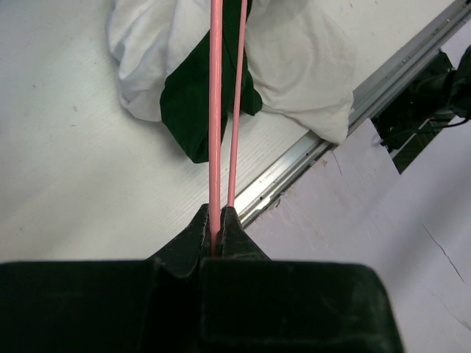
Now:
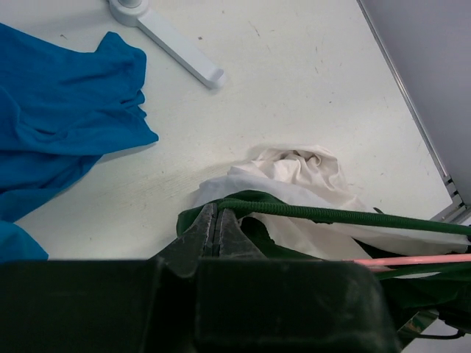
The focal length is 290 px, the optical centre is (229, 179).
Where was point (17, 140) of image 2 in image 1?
out of view
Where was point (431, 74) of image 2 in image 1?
out of view
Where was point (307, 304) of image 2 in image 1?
on the gripper
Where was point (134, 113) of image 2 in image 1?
out of view
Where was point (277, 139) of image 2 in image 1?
out of view
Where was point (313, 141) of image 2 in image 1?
out of view
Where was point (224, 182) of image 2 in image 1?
out of view
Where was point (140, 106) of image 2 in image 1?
out of view
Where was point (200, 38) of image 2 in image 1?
out of view
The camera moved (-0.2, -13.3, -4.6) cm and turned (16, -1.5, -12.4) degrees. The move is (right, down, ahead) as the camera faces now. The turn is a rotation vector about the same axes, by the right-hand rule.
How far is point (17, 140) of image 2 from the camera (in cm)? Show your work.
Match in image 1: out of view, so can't triangulate
Estimated depth ≈ 32.8 cm
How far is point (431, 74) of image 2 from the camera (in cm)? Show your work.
Match in image 1: out of view, so can't triangulate
Estimated depth ≈ 62.2 cm
